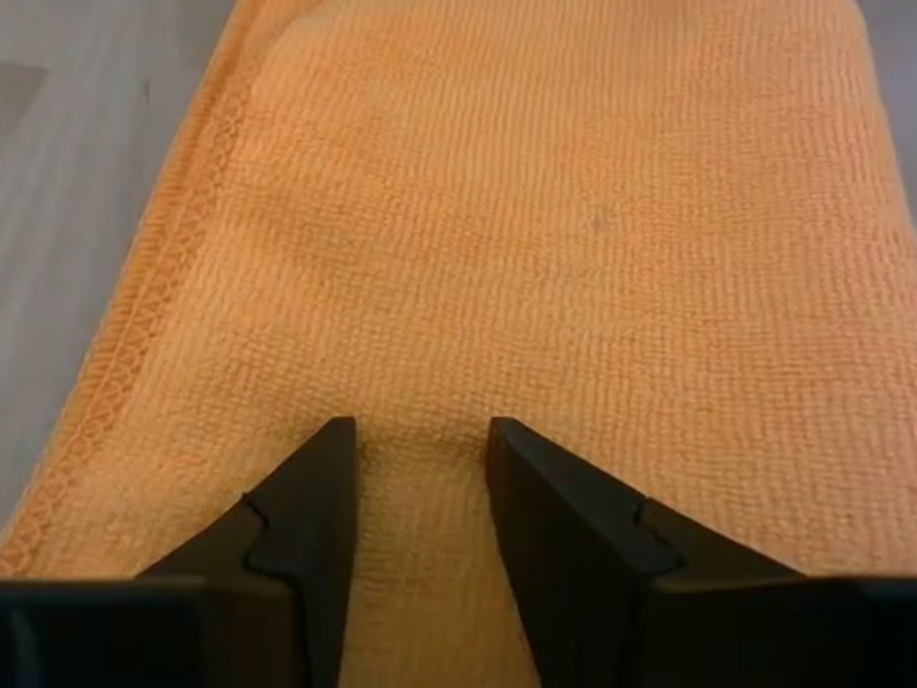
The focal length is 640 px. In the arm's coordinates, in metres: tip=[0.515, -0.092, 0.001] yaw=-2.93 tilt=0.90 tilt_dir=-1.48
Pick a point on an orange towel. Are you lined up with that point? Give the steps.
Orange towel: pixel (529, 205)
Going straight down, the gripper lands at: (425, 450)
Error right in the image ~ 0.022 m
Error up in the image ~ 0.050 m
Image right, in the arm's axes = (cos(yaw), sin(yaw)) = (cos(-2.93), sin(-2.93)) = (-0.978, -0.210)
Image up, in the arm's axes = (-sin(yaw), cos(yaw)) = (0.210, -0.978)
Move = error right * image right + error up * image up = 0.022 * (-0.978, -0.210) + 0.050 * (0.210, -0.978) = (-0.011, -0.054) m
Goal = tip + move = (0.515, -0.092) + (-0.011, -0.054) = (0.504, -0.146) m
Distance to move = sqrt((-0.011)**2 + (-0.054)**2) = 0.055 m
Lined up (within 0.02 m)? 0.055 >= 0.02, so no
